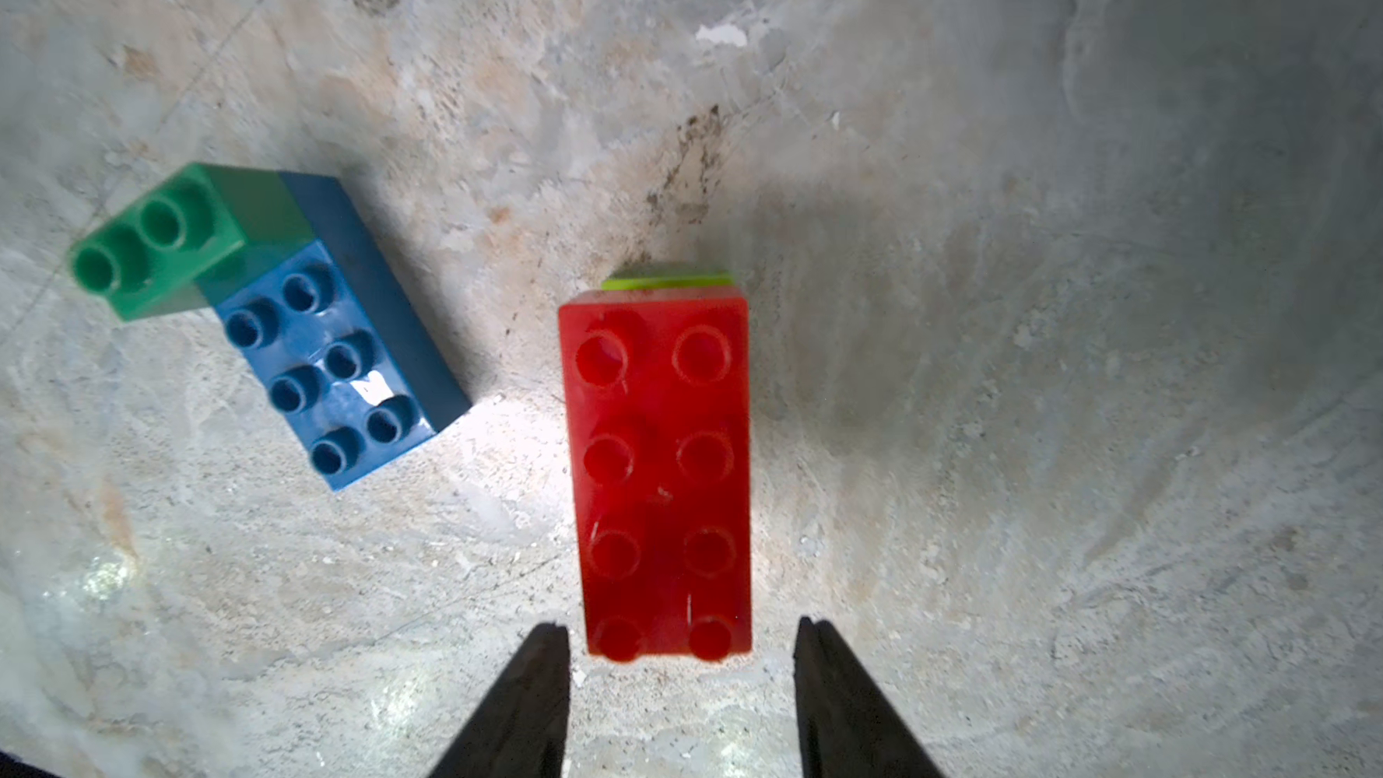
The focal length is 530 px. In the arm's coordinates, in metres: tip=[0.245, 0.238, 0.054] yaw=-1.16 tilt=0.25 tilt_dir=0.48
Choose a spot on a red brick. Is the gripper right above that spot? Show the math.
Red brick: pixel (659, 481)
Spot straight below the gripper: (671, 626)
Error right in the image ≈ -0.002 m
Error up in the image ≈ 0.028 m
Image right, in the arm's axes = (cos(yaw), sin(yaw)) = (cos(-1.16), sin(-1.16)) = (0.399, -0.917)
Image up, in the arm's axes = (-sin(yaw), cos(yaw)) = (0.917, 0.399)
Move = error right × image right + error up × image up = -0.002 × (0.399, -0.917) + 0.028 × (0.917, 0.399) = (0.025, 0.013) m
New position = tip + move = (0.245, 0.238) + (0.025, 0.013) = (0.270, 0.251) m
Length of the move = √(0.025² + 0.013²) = 0.028 m
Lined up (within 0.02 m)? 0.028 ≥ 0.02, so no
